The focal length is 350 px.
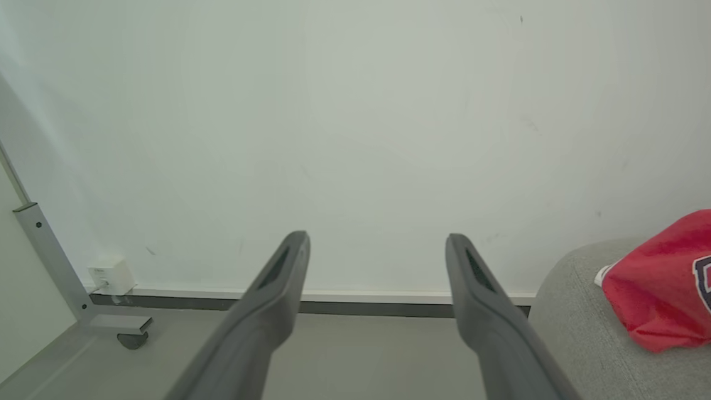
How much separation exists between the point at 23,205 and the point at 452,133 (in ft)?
2.964

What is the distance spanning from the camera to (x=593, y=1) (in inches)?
19.13

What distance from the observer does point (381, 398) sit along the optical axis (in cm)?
62.2

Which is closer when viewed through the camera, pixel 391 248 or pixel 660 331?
pixel 660 331

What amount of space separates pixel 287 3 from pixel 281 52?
7.6 centimetres

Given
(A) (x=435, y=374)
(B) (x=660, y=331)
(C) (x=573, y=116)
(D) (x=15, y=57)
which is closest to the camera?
(B) (x=660, y=331)

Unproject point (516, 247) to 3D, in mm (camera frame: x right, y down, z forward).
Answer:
(323, 95, 668)

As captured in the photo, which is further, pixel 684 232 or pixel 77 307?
pixel 77 307

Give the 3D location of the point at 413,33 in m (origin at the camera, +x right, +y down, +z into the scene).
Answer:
(0.094, -0.268, 0.568)

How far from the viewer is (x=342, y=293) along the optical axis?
0.823 metres

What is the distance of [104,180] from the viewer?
865mm

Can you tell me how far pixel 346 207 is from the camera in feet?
2.387

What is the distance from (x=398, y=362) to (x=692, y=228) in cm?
57.7

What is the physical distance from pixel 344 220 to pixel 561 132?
44.1 cm

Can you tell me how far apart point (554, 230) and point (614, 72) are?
28.6cm

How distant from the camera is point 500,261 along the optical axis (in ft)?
2.253

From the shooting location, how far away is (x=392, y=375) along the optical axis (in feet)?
2.180

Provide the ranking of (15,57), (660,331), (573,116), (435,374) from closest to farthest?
(660,331)
(573,116)
(435,374)
(15,57)

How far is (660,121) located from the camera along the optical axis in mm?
517

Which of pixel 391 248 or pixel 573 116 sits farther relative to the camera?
pixel 391 248

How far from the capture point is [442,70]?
22.75 inches

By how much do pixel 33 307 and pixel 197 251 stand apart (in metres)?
0.345

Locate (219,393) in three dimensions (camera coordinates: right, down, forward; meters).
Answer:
(-0.024, 0.035, 0.061)
